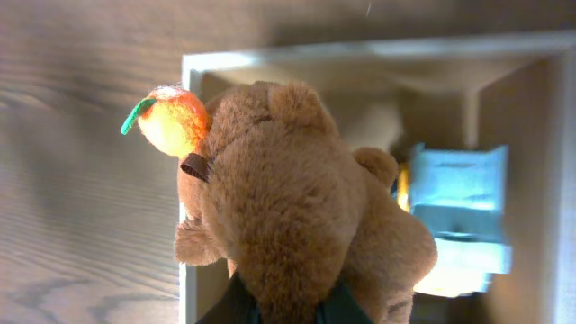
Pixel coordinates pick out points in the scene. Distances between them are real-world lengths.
distance from the spot at pixel (x=460, y=219) to the spot at pixel (x=493, y=17) is roughly 16.3cm
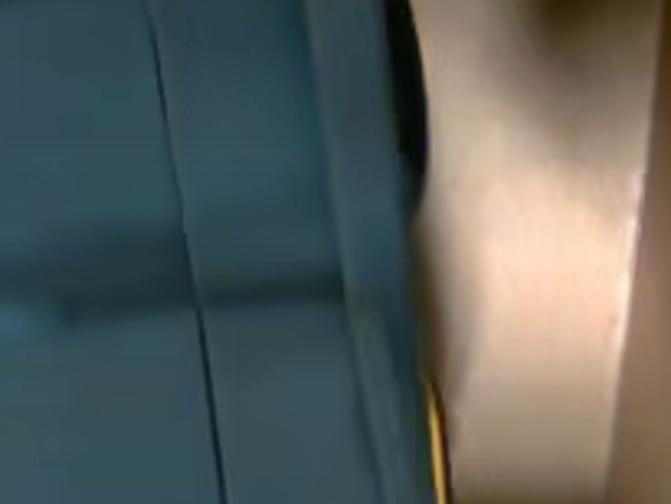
distance from the spot at pixel (x=309, y=207) to the spot at pixel (x=571, y=338) is roughly 7.2cm
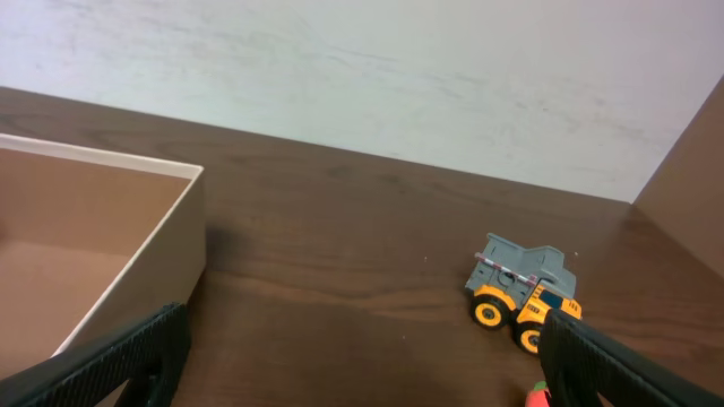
distance from the spot at pixel (x=187, y=166) to the spot at pixel (x=710, y=193) is roughly 70.6cm
